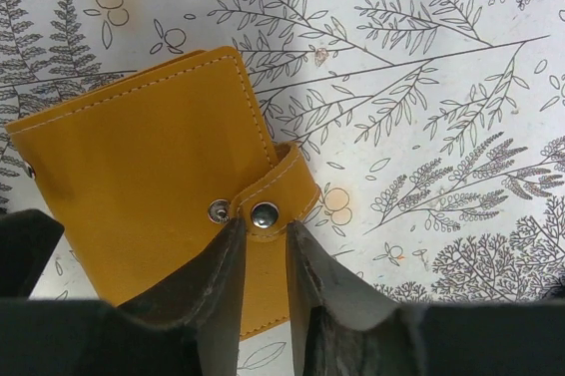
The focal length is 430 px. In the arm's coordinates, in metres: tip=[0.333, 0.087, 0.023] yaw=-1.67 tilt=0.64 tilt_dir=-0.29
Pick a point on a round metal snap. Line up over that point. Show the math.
Round metal snap: pixel (265, 211)
Where the gripper would land: (264, 229)
Gap right in the image ≈ 0.000 m
Gap up in the image ≈ 0.006 m
Image right, in the arm's axes = (cos(yaw), sin(yaw)) = (cos(-1.67), sin(-1.67)) = (-0.099, -0.995)
Image up, in the arm's axes = (-sin(yaw), cos(yaw)) = (0.995, -0.099)
Move = gap right * image right + gap up * image up = 0.000 * (-0.099, -0.995) + 0.006 * (0.995, -0.099) = (0.006, -0.001) m
Target = tip + move = (0.333, 0.087) + (0.006, -0.001) = (0.339, 0.086) m
Distance to move = sqrt(0.006^2 + (-0.001)^2) = 0.006 m
Lined up already (within 0.02 m)? 0.006 < 0.02, so yes
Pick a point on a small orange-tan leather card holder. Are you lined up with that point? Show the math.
Small orange-tan leather card holder: pixel (150, 148)
Where the gripper would land: (264, 229)
Gap right in the image ≈ -0.036 m
Gap up in the image ≈ 0.030 m
Image right, in the arm's axes = (cos(yaw), sin(yaw)) = (cos(-1.67), sin(-1.67)) = (-0.099, -0.995)
Image up, in the arm's axes = (-sin(yaw), cos(yaw)) = (0.995, -0.099)
Move = gap right * image right + gap up * image up = -0.036 * (-0.099, -0.995) + 0.030 * (0.995, -0.099) = (0.033, 0.033) m
Target = tip + move = (0.333, 0.087) + (0.033, 0.033) = (0.366, 0.120) m
Distance to move = sqrt(0.033^2 + 0.033^2) = 0.047 m
Lined up (within 0.02 m)? 0.047 >= 0.02, so no
